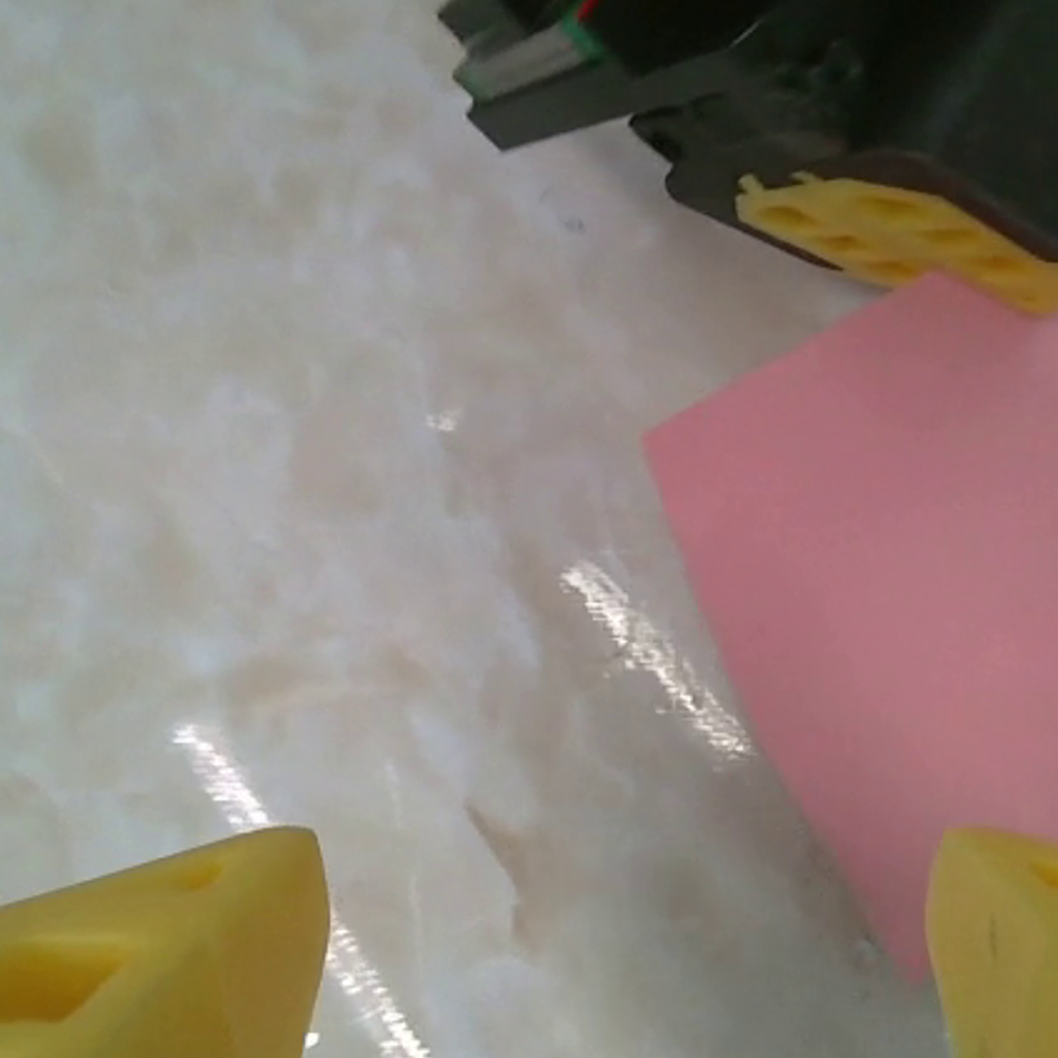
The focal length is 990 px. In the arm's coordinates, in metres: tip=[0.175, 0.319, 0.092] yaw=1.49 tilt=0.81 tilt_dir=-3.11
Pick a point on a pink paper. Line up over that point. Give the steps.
Pink paper: pixel (1019, 569)
Where the gripper would land: (680, 868)
Offset right in the picture ~ 0.062 m
Offset up in the picture ~ 0.051 m
Picture right, in the arm's axes = (cos(yaw), sin(yaw)) = (cos(1.49), sin(1.49)) = (0.081, 0.997)
Picture up, in the arm's axes = (-sin(yaw), cos(yaw)) = (-0.997, 0.081)
Move = offset right * picture right + offset up * picture up = 0.062 * (0.081, 0.997) + 0.051 * (-0.997, 0.081) = (-0.046, 0.066) m
New position = tip + move = (0.175, 0.319) + (-0.046, 0.066) = (0.129, 0.385) m
Distance to move = sqrt((-0.046)**2 + 0.066**2) = 0.080 m
Lined up before the move (within 0.02 m)? 0.080 >= 0.02, so no
